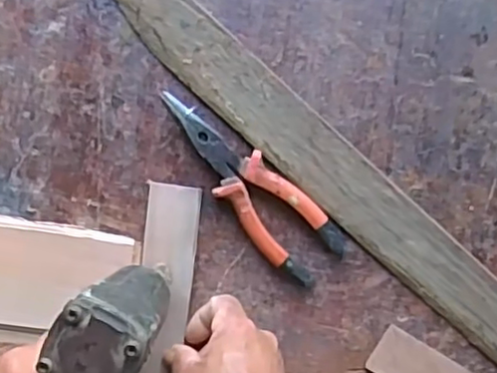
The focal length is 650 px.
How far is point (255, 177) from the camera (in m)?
0.516
